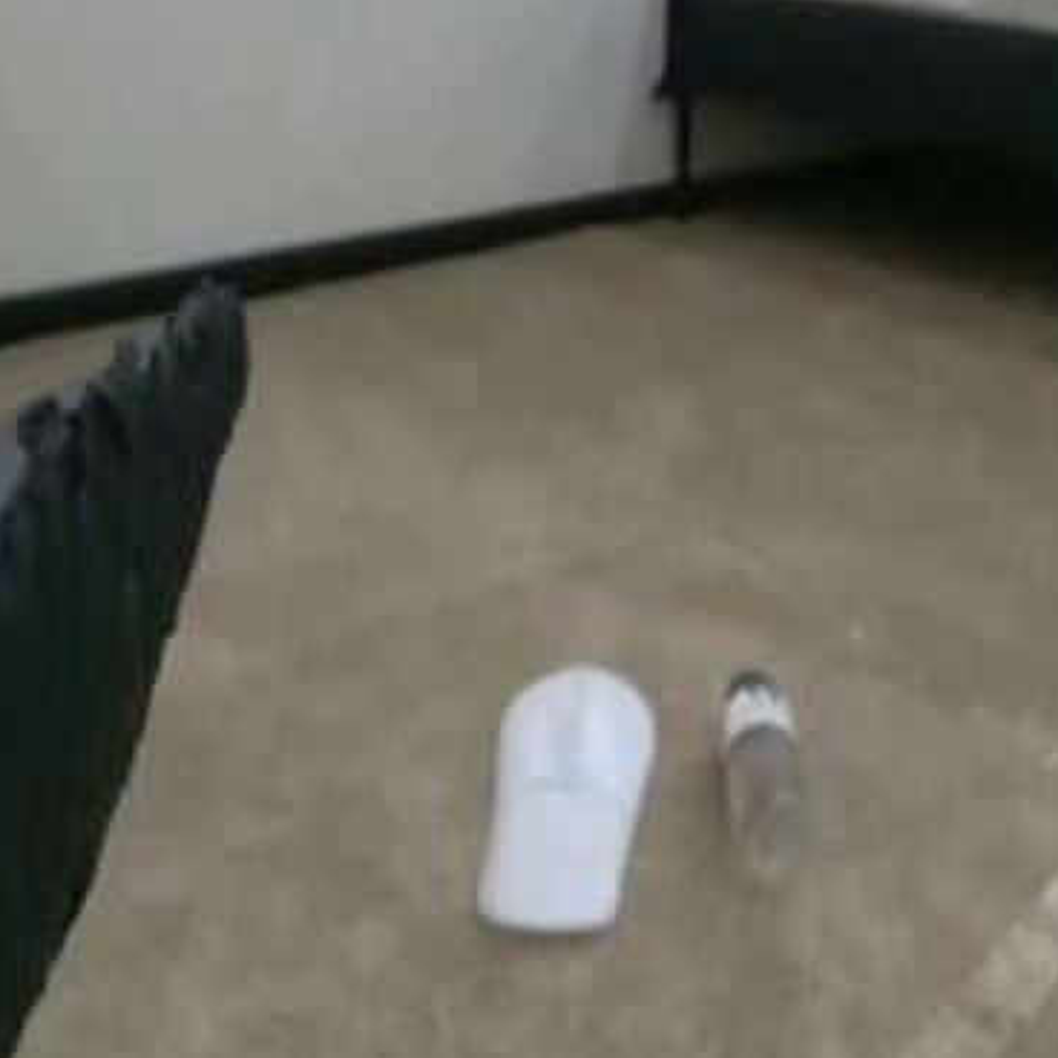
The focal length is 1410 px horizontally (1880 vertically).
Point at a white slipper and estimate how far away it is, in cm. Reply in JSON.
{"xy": [579, 737], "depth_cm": 100.6}
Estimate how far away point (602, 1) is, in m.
2.438
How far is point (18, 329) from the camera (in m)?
1.707
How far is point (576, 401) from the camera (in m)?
1.694
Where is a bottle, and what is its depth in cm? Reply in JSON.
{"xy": [760, 751], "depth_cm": 94.2}
